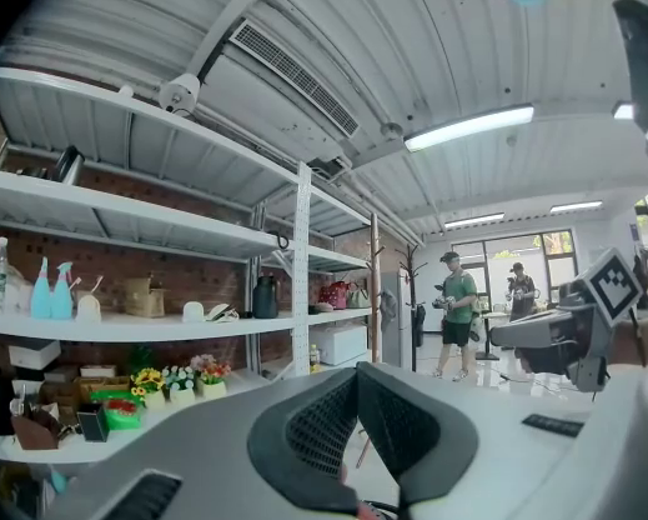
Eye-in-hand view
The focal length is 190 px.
From where the picture was taken, the spot at <406, 309> is about 2.44 m away.
The spot at <180, 298> sits 1.11 m from the camera.
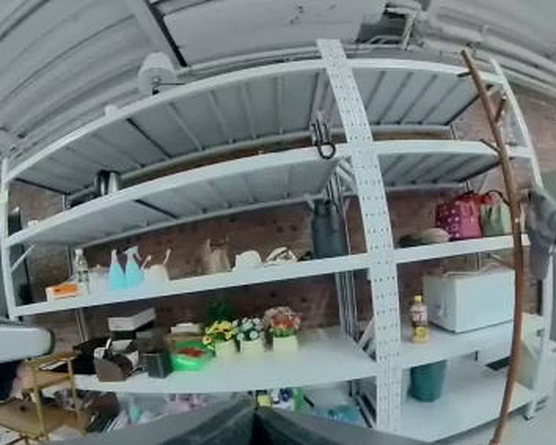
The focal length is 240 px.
From where the picture was taken, the spot at <351, 290> is about 1.37 m away.
The spot at <292, 235> sits 1.53 m from the camera.
